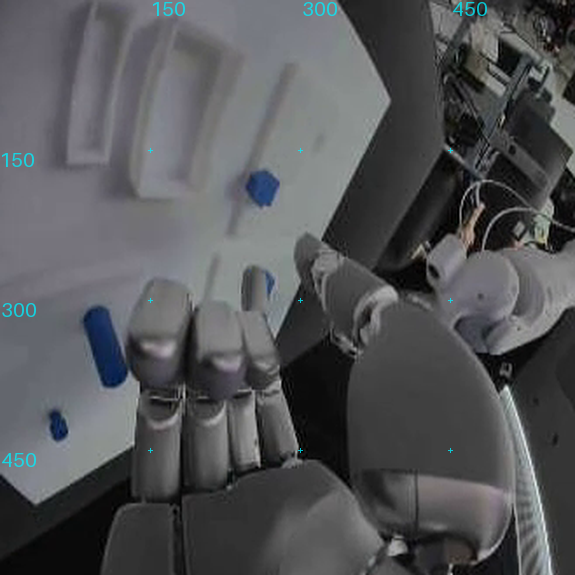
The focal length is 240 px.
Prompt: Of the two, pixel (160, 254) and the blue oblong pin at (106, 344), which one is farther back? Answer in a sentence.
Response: Of pixel (160, 254) and the blue oblong pin at (106, 344), the more remote from the camera is pixel (160, 254).

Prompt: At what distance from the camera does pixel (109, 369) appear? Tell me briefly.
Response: From the lens, pixel (109, 369) is about 10.1cm away.

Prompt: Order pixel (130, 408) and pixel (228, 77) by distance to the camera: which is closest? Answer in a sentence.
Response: For pixel (130, 408) versus pixel (228, 77), closer to the camera is pixel (228, 77).

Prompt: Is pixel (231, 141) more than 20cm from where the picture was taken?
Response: No

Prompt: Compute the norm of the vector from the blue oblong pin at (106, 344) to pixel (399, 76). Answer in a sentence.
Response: As the crow flies, the blue oblong pin at (106, 344) to pixel (399, 76) is 34.4cm.

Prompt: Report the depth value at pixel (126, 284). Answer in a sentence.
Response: Relative to the camera, pixel (126, 284) sits at a depth of 13.2cm.

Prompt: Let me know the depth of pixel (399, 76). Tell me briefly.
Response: The estimated depth of pixel (399, 76) from the camera is 22.5cm.

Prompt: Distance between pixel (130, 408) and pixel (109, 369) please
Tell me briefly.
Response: Measured in 3D, the distance from pixel (130, 408) to pixel (109, 369) is 13.5cm.

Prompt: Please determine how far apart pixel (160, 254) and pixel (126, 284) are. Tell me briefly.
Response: The Euclidean distance from pixel (160, 254) to pixel (126, 284) measures 2.7cm.

